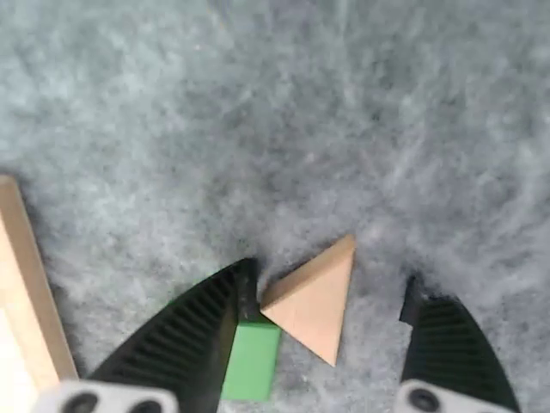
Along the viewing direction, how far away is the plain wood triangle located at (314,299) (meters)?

0.107

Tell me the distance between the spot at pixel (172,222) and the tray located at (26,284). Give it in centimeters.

4.5

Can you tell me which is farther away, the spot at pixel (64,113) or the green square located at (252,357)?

green square located at (252,357)

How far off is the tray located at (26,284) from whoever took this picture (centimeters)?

10.7

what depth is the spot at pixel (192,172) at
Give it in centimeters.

9.6

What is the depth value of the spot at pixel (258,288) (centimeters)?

11.4

